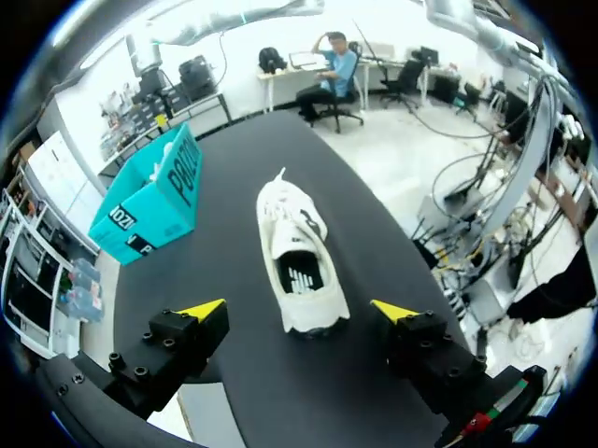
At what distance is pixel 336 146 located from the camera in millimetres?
1865

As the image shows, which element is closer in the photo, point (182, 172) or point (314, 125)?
point (182, 172)

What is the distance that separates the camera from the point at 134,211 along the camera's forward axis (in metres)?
0.304

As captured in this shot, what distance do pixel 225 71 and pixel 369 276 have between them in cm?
314.3

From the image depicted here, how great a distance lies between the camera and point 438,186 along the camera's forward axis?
4.429ft

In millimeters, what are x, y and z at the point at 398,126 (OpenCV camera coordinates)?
(1255, -1302, 2028)

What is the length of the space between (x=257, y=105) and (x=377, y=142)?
1.967 m

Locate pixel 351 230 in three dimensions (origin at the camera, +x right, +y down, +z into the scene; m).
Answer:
(0.093, 0.002, 0.342)

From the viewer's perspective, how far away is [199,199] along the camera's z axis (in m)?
0.481

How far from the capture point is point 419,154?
64.78 inches

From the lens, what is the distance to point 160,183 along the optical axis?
31.1 centimetres

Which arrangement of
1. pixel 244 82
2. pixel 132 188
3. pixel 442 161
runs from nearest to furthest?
1. pixel 132 188
2. pixel 442 161
3. pixel 244 82

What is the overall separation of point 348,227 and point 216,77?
3049 millimetres

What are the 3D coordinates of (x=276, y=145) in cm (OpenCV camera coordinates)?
(-7.3, -26.4, 57.9)

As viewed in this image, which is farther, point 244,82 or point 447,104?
point 447,104

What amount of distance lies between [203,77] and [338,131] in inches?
72.15

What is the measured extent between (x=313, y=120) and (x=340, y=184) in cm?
220.2

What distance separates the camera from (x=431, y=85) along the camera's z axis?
253.2 cm

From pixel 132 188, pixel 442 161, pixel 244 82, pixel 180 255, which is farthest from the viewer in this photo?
pixel 244 82

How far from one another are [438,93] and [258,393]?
4.719 metres

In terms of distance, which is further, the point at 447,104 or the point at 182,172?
the point at 447,104

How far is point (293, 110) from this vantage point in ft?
8.923

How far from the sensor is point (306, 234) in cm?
24.9
